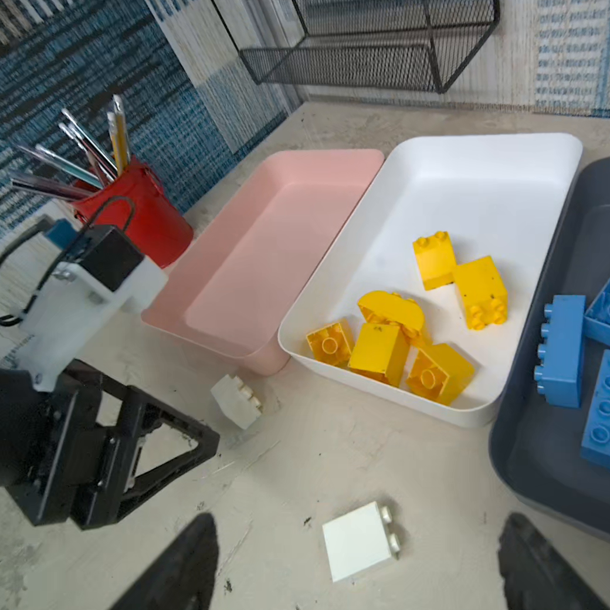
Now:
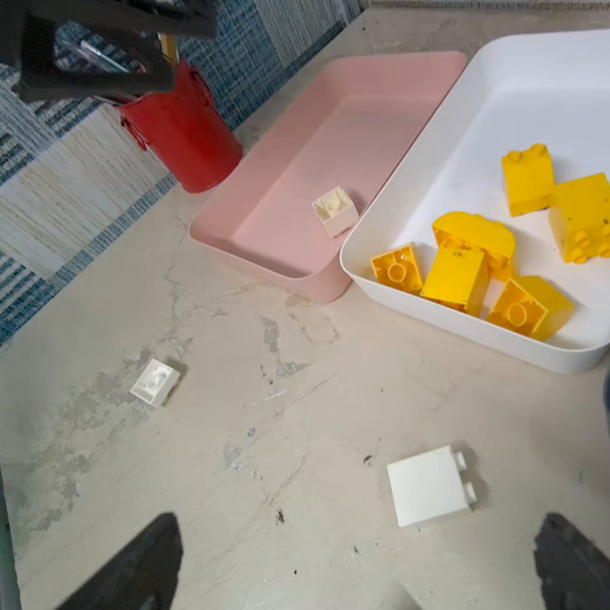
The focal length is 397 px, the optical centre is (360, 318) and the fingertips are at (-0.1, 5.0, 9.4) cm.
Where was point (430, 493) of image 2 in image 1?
[360, 547]
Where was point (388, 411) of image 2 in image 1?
[325, 474]
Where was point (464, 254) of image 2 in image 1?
[383, 329]
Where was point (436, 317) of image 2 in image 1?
[363, 384]
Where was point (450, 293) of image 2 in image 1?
[372, 364]
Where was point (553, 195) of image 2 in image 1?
[453, 274]
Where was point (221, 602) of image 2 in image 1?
out of view
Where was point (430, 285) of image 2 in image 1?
[355, 358]
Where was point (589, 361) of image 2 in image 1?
[487, 415]
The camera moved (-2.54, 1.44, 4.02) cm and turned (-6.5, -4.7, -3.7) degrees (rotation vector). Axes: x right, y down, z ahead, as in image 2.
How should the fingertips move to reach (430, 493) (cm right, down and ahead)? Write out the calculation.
Match in image 1: (360, 547)
Lens distortion: small
Corrected for the turn = (360, 547) rotated by (6.5, 4.7, 3.7) degrees = (379, 491)
Shift in x = 379 - 430 = -51 px
Pixels from centre = 379 - 360 = 19 px
Depth = (focal length * move right - pixels from centre * move ahead) / shift = (397 * (-2.54) - 19 * 4.02) / (-51) = (-1008.38 - 76.38) / (-51) = -1084.76 / (-51) = 21.3 cm
Right of the camera ~ 3.8 cm
Down from the camera ~ 8.8 cm
Offset = (right, down, depth) - fingertips = (3.8, 8.8, 21.3) - (-0.1, 5.0, 9.4) = (3.9, 3.8, 11.9) cm
Between the fingers? no
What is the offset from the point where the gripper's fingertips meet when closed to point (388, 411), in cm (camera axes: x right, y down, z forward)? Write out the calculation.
Match in image 1: (325, 474)
Lens distortion: small
Corrected for the turn = (325, 474) rotated by (6.5, 4.7, 3.7) degrees = (350, 422)
Shift in x = 350 - 388 = -38 px
Pixels from centre = 350 - 360 = -10 px
Depth = (focal length * move right - pixels from centre * move ahead) / shift = (397 * (-2.54) - (-10) * 4.02) / (-38) = (-1008.38 - (-40.2)) / (-38) = -968.18 / (-38) = 25.5 cm
Right of the camera ~ 1.8 cm
Down from the camera ~ 5.6 cm
Offset = (right, down, depth) - fingertips = (1.8, 5.6, 25.5) - (-0.1, 5.0, 9.4) = (1.9, 0.6, 16.1) cm
Between the fingers? no
